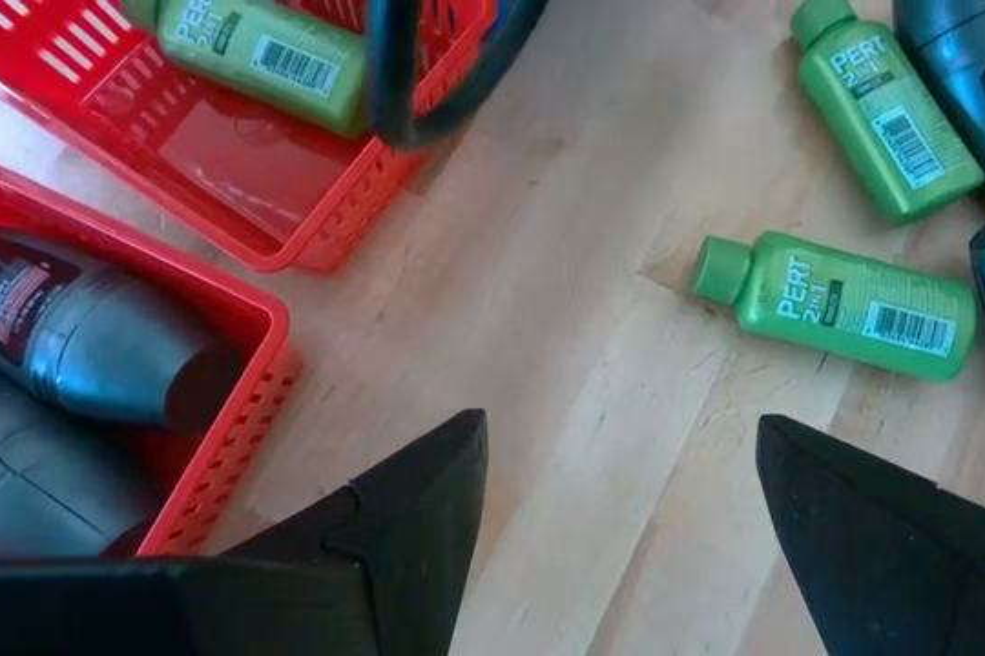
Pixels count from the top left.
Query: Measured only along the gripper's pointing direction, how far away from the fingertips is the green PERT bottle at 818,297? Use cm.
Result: Something like 10.4 cm.
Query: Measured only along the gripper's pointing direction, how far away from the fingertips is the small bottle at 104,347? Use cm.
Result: Something like 6.2 cm.
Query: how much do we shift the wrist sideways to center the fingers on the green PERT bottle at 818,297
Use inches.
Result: I'd say 3.0 in right.
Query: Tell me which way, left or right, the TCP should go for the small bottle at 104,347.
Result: For the small bottle at 104,347, it's left.
